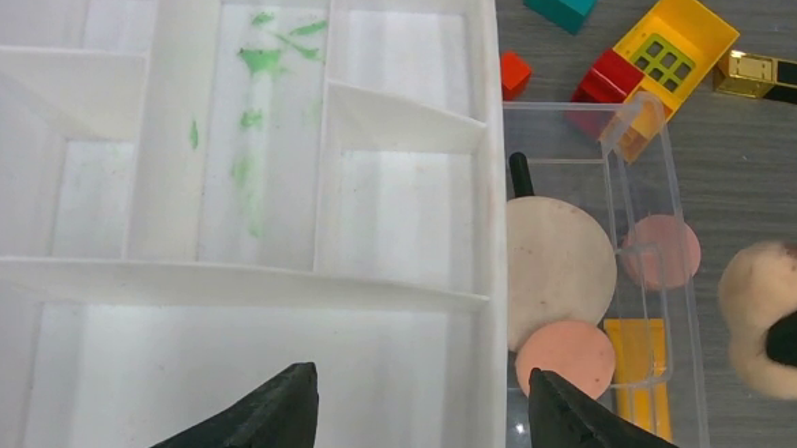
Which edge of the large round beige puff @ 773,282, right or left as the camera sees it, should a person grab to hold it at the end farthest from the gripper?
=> Right
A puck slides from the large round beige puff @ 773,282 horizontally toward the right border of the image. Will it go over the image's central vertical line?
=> No
